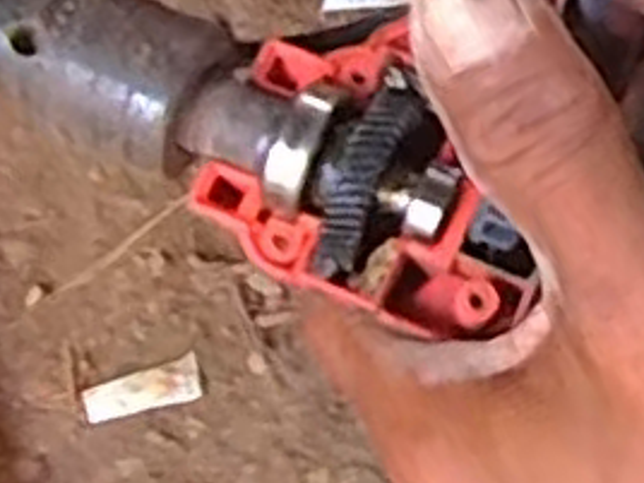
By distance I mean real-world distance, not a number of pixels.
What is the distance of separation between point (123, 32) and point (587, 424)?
0.112 meters

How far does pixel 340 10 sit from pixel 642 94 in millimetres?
166

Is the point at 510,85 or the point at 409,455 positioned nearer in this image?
the point at 510,85

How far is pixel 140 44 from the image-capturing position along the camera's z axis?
0.253 meters

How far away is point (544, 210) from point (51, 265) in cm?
20.1

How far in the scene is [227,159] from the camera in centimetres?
26.1

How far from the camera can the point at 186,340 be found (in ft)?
1.206

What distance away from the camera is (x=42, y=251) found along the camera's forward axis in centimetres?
37.2

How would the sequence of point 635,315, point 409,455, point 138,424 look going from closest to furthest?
point 635,315
point 409,455
point 138,424

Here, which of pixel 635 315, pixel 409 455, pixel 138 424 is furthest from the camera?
pixel 138 424

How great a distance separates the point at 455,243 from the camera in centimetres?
25.5

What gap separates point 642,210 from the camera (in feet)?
0.644

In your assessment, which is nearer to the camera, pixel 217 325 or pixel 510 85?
pixel 510 85

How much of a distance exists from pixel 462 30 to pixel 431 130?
0.055m

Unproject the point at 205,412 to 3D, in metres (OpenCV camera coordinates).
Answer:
(-0.031, 0.045, 0.364)

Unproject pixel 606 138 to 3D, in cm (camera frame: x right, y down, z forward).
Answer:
(4.2, -1.5, 20.0)

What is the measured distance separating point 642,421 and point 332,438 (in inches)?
6.89

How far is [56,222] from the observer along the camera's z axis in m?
0.375

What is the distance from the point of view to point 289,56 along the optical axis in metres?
0.268

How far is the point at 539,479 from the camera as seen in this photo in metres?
0.216

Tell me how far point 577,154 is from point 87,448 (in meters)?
0.201

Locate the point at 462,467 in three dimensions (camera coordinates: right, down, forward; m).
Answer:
(0.023, 0.038, 0.228)

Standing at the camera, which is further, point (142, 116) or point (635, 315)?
point (142, 116)
